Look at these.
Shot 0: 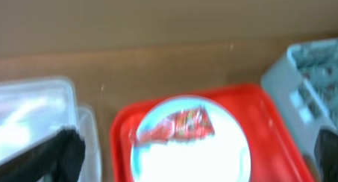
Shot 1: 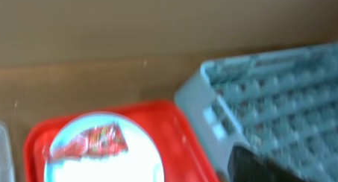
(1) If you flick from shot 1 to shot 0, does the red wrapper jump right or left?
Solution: Right
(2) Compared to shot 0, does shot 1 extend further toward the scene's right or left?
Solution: Right
